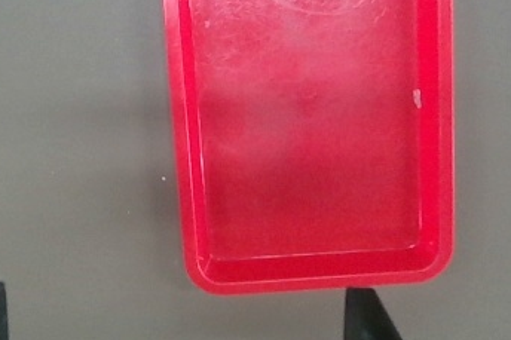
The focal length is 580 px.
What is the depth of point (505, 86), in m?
0.564
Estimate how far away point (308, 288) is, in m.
0.566
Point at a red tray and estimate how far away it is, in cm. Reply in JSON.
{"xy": [311, 110], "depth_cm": 56.8}
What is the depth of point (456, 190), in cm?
58.0
